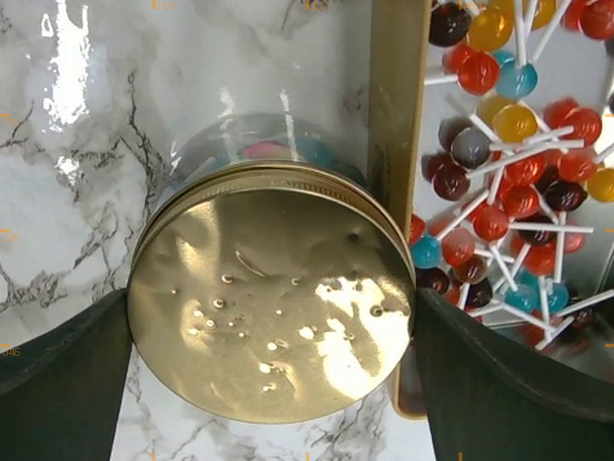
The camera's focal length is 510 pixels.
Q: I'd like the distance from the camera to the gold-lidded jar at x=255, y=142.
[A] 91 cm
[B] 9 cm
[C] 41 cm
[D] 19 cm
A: D
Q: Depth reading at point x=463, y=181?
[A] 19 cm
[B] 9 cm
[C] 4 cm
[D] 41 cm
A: A
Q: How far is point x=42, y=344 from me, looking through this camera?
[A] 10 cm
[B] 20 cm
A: A
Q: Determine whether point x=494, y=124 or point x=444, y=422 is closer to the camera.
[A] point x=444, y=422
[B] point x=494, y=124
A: A
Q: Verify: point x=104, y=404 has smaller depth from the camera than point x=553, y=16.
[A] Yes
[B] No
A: A
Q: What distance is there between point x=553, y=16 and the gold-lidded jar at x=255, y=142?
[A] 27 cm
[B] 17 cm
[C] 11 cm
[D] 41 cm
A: C
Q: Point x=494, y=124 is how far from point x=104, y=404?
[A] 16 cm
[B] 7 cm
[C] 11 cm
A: A
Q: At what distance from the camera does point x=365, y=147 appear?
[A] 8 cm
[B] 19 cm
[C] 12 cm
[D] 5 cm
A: B
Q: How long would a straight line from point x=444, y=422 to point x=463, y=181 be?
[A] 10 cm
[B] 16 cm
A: A
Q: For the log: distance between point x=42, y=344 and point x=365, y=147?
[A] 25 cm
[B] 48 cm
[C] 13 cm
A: C
